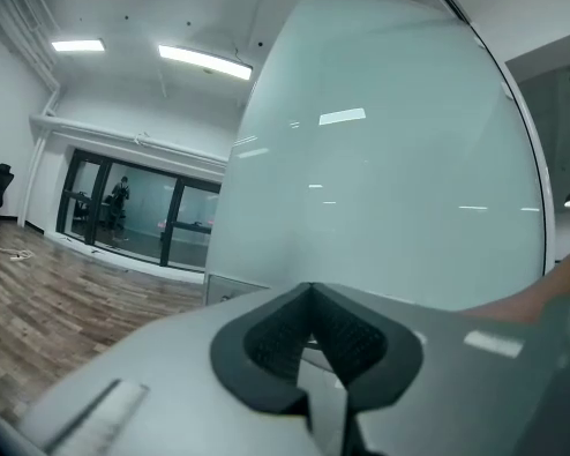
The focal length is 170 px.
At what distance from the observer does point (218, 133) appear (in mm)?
2648

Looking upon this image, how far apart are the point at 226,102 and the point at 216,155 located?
3.740 feet

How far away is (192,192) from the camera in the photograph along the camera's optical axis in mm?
2969

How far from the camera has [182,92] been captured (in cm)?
233.3

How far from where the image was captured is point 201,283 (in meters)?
2.830

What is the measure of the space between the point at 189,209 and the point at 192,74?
88.73 inches

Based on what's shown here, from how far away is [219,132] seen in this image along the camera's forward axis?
8.710 feet

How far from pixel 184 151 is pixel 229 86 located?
1.291m

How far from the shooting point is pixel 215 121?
2.607 m

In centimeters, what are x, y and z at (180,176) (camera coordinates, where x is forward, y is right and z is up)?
(283.9, -187.3, 85.8)

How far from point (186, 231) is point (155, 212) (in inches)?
25.45

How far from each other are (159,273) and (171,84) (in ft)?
10.401

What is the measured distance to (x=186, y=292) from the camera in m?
2.381

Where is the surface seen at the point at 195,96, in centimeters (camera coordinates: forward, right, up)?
(242.2, -166.0, 220.6)

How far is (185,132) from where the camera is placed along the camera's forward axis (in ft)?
8.036

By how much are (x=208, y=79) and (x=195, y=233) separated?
8.542ft

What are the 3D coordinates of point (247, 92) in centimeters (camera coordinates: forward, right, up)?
(238.8, -70.4, 220.2)

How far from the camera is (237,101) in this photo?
8.548ft
